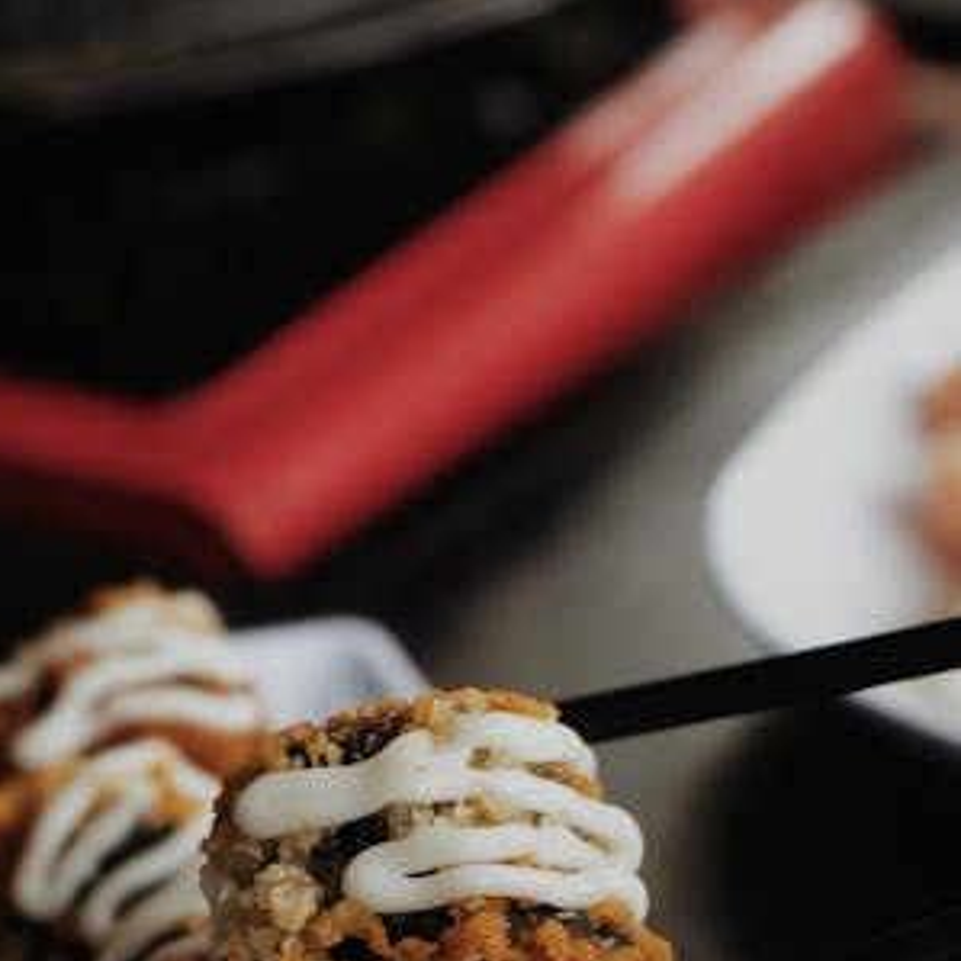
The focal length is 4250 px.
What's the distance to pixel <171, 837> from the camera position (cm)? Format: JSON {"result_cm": 45.1}
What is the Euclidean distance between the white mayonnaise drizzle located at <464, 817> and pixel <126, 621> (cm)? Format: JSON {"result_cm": 11.4}
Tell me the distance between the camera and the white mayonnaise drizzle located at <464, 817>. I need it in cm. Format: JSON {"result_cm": 37.5}
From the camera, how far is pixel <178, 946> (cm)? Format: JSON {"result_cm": 43.6}
